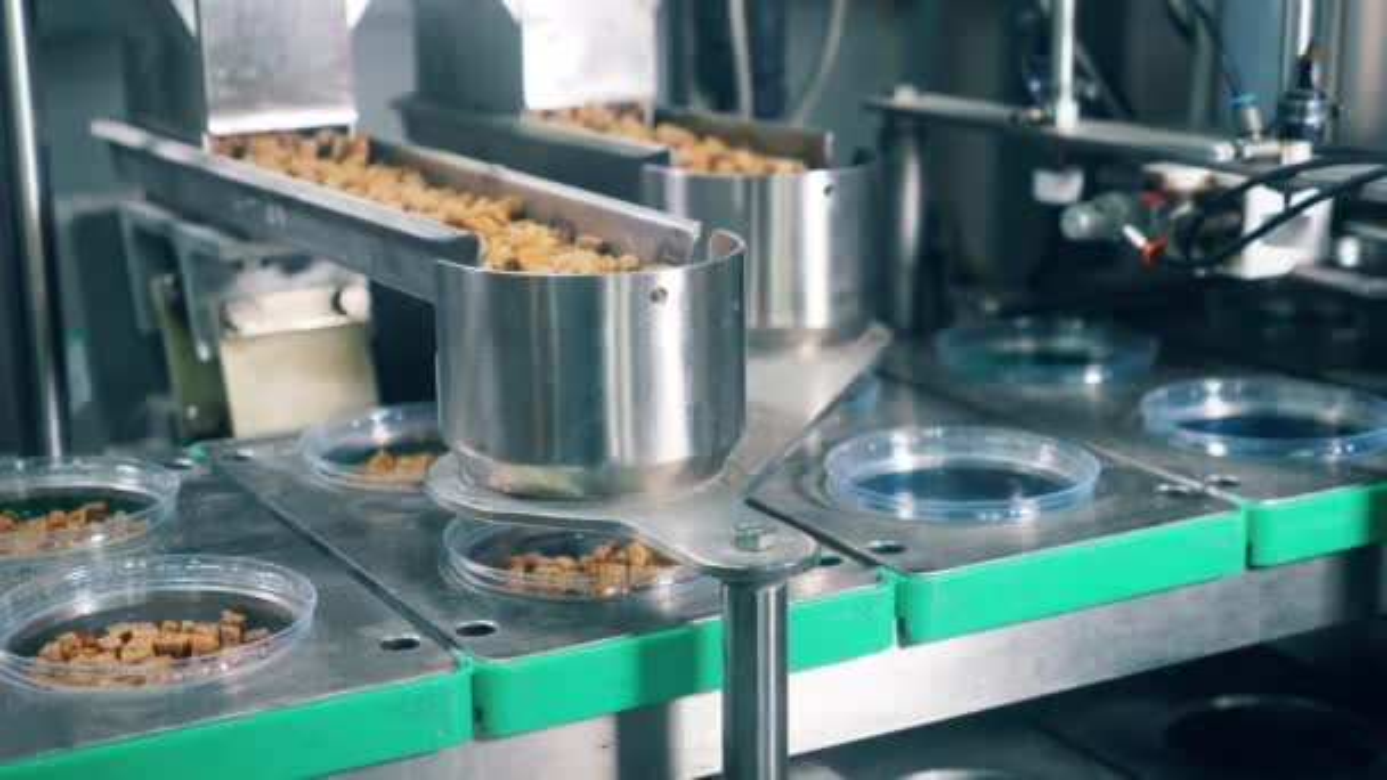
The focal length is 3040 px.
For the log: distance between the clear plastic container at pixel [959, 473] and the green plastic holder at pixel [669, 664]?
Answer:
0.26 metres
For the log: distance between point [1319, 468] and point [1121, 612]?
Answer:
0.13 metres
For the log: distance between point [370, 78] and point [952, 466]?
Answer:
0.46 metres
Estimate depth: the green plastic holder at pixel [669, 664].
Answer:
1.16 metres
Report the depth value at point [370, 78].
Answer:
1.67 metres
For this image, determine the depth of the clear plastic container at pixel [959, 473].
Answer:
1.37 metres
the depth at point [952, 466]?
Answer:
1.38 metres
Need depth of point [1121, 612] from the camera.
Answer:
1.26 metres
